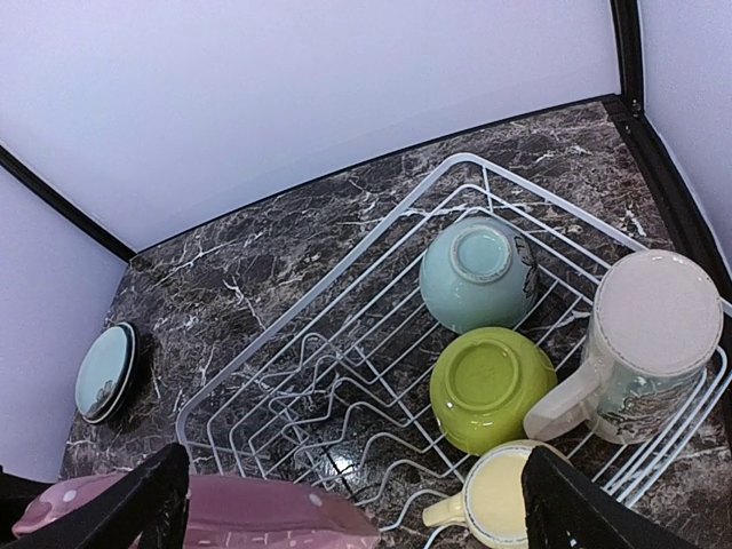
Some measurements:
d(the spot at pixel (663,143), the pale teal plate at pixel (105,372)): 103.3 cm
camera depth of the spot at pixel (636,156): 38.4 cm
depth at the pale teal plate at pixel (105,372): 65.9 cm
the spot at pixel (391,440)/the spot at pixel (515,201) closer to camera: The spot at pixel (391,440)
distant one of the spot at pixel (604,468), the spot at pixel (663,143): The spot at pixel (663,143)
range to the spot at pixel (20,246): 69.6 cm
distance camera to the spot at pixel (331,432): 39.9 cm
